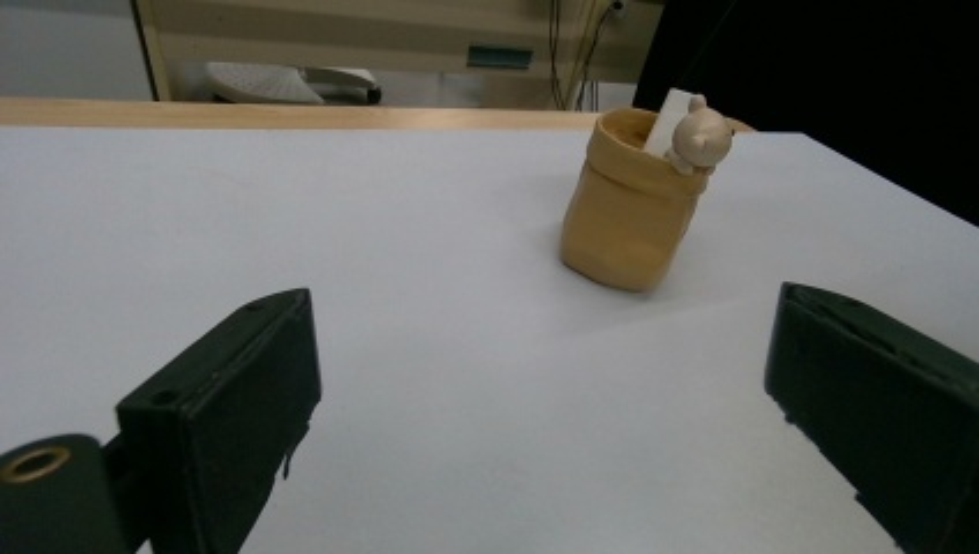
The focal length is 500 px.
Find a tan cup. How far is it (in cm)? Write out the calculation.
Pixel: (633, 201)
Opposite edges: (579, 180), (690, 221)
Span in pixels = √((690 - 579)² + (221 - 180)²) = 118 px
Actual span ≈ 6.1 cm
Distance = focal length × actual span / span in pixels = 500 × 6.1 / 118 = 25.8 cm
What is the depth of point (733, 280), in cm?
31.6
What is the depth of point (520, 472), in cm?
18.4
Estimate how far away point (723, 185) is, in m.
0.434
